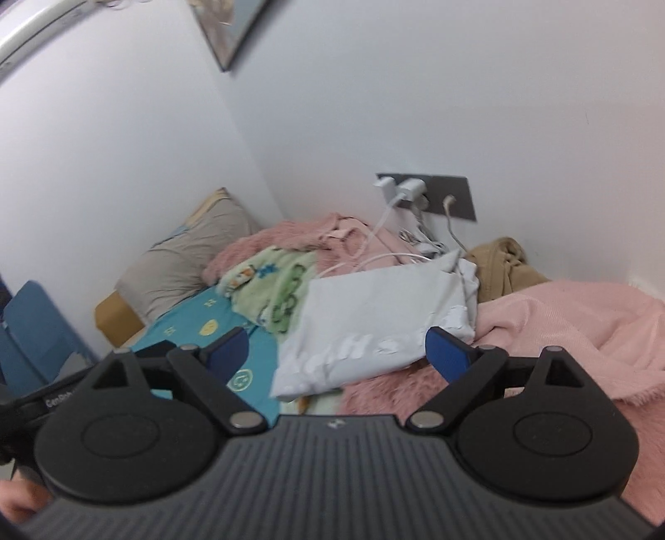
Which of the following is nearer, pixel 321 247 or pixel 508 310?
pixel 508 310

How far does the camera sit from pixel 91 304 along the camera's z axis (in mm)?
1165

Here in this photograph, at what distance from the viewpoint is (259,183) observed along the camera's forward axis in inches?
58.28

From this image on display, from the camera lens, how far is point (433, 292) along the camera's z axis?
0.377m

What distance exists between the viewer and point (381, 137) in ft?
1.981

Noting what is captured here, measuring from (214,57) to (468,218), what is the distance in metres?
1.130

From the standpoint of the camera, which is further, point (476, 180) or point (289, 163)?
point (289, 163)

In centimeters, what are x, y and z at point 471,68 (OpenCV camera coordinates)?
(18.5, -26.3, 34.1)

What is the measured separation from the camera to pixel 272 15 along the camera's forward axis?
595 mm

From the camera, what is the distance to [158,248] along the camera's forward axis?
1.182 m

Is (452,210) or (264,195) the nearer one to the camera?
(452,210)

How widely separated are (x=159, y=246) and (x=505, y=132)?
131.0cm

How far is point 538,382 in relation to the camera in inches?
2.50

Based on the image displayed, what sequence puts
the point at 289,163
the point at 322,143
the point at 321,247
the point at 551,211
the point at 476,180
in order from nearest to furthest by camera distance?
the point at 551,211, the point at 476,180, the point at 321,247, the point at 322,143, the point at 289,163

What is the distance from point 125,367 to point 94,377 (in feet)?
0.036

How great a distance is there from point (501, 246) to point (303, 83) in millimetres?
611

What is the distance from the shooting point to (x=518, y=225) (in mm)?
443

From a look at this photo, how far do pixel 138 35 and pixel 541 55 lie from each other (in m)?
1.661

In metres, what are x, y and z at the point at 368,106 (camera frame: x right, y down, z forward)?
(0.061, -0.308, 0.574)

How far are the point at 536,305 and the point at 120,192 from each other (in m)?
1.543

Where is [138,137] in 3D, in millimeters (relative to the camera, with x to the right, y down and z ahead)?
(-930, -560, 1138)

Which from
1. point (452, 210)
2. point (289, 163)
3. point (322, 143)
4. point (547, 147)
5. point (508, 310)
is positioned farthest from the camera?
point (289, 163)

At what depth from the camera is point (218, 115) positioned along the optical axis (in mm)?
1301
